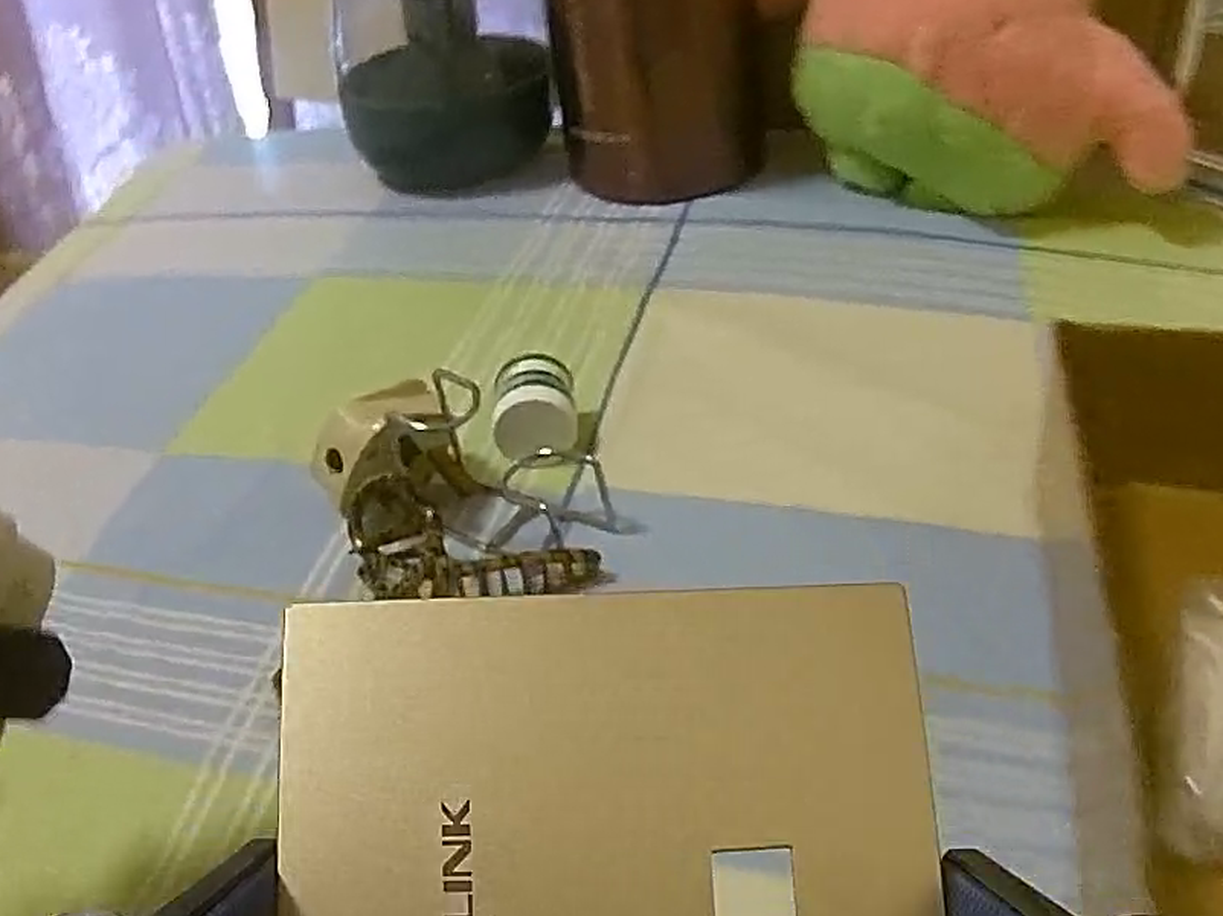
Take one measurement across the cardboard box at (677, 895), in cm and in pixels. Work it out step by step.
True span ≈ 7.7 cm
Endpoints: (280, 907), (939, 888)
Span in pixels = √((939 − 280)² + (907 − 888)²) = 659 px
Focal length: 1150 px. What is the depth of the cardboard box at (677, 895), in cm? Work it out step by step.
Depth = focal length × true span ÷ span in pixels = 1150 × 7.7 ÷ 659 = 13.4 cm
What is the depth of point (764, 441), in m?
0.418
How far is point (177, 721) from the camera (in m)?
0.341
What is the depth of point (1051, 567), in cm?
34.1
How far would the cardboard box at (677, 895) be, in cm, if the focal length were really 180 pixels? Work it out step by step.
Depth = focal length × true span ÷ span in pixels = 180 × 7.7 ÷ 659 = 2.1 cm
